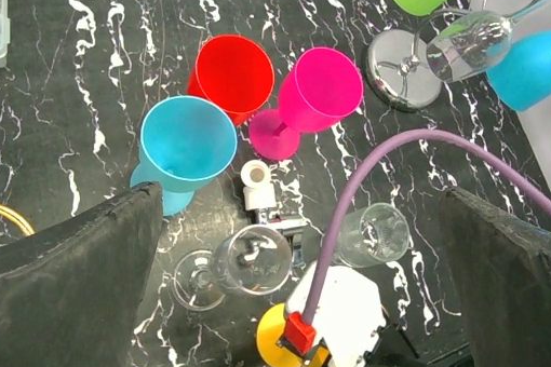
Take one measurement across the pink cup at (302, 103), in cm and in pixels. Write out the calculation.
True size ≈ 6.7 cm
Edges: (281, 88), (330, 125)
Apparent size = √((330 − 281)² + (125 − 88)²) = 61 px
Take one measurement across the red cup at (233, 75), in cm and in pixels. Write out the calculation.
True size ≈ 8.1 cm
Edges: (199, 53), (267, 98)
Apparent size = √((267 − 199)² + (98 − 53)²) = 82 px
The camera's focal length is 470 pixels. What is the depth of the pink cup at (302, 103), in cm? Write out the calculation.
Distance = focal length × true size ÷ apparent size = 470 × 6.7 ÷ 61 = 51.6 cm
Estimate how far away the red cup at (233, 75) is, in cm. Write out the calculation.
Distance = focal length × true size ÷ apparent size = 470 × 8.1 ÷ 82 = 46.4 cm
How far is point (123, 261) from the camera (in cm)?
12.0
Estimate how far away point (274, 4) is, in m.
0.723
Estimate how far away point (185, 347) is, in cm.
50.8
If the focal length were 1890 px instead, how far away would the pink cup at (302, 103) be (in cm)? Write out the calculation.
Distance = focal length × true size ÷ apparent size = 1890 × 6.7 ÷ 61 = 207.6 cm
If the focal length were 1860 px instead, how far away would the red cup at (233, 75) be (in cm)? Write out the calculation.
Distance = focal length × true size ÷ apparent size = 1860 × 8.1 ÷ 82 = 183.7 cm
